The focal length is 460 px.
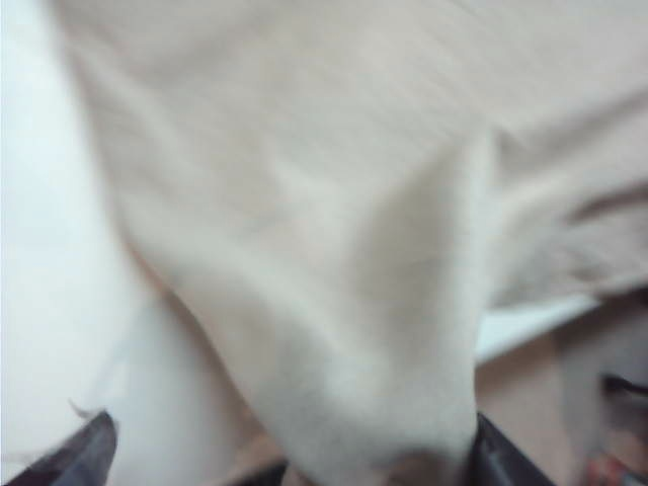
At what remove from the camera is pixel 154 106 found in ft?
0.528

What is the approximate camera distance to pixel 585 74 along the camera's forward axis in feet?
0.918

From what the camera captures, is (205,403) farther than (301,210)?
No

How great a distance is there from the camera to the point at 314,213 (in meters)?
0.187

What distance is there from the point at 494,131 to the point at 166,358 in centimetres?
18.9

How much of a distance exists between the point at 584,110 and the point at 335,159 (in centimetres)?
17.6

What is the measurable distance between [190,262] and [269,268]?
2.9cm

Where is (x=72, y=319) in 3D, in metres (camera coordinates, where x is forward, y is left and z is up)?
(0.145, 0.081, -0.024)

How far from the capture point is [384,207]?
0.204m

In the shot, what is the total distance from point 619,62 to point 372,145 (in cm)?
20.7

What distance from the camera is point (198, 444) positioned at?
0.160 m

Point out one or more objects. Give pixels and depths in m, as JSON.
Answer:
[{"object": "T-shirt", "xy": [334, 233], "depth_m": 0.191}]

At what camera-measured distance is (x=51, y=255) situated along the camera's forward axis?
14.3 centimetres

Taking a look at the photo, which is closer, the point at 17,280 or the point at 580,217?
the point at 17,280

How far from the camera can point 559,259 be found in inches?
9.76

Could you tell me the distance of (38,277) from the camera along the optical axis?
141 millimetres

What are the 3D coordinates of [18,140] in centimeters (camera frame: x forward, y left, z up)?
(14.1, 9.6, 3.2)

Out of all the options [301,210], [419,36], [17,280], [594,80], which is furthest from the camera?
[594,80]
